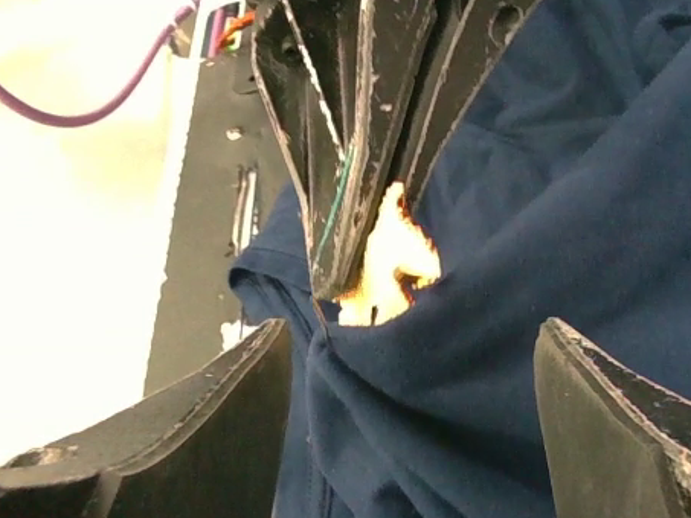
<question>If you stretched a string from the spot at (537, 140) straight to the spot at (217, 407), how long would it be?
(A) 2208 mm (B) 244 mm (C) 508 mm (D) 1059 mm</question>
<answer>(B)</answer>
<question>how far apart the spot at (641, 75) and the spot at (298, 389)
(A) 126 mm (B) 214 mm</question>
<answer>(B)</answer>
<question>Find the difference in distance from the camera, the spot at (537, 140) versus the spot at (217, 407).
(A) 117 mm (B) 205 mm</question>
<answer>(B)</answer>
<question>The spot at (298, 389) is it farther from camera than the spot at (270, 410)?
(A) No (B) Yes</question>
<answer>(B)</answer>
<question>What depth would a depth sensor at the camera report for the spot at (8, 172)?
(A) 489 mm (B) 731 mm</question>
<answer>(A)</answer>
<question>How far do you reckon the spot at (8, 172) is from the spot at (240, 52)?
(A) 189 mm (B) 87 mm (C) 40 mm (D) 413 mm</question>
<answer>(A)</answer>
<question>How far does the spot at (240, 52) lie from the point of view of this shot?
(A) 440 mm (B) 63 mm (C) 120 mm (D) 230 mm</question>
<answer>(A)</answer>
